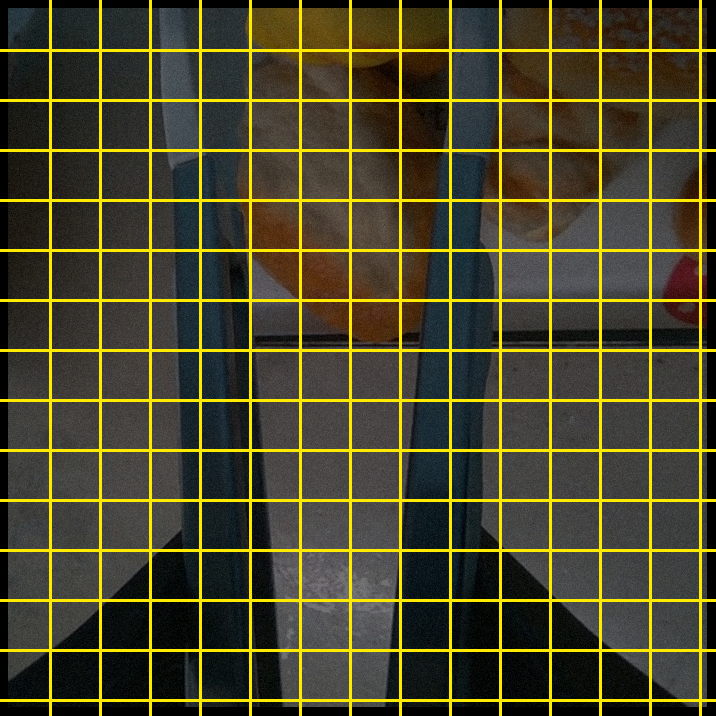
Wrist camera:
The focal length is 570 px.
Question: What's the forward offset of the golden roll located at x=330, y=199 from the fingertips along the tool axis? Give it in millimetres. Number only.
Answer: 150

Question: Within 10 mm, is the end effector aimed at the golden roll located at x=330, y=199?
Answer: No.

